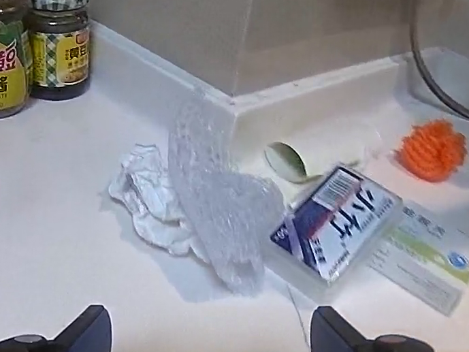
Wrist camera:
Query: Would the crumpled white tissue be left of centre in a horizontally flipped copy of this image?
(A) yes
(B) no
Result: (B)
Query: A crop window starts centred on the image; to bring it closer to the blue-and-white box at (335, 228), should it slide right or left?
(A) left
(B) right
Result: (B)
Query: If one arm comes in from the left edge of the photo and another from the right, which arm is nearer to the crumpled white tissue, left or right?
(A) right
(B) left
Result: (B)
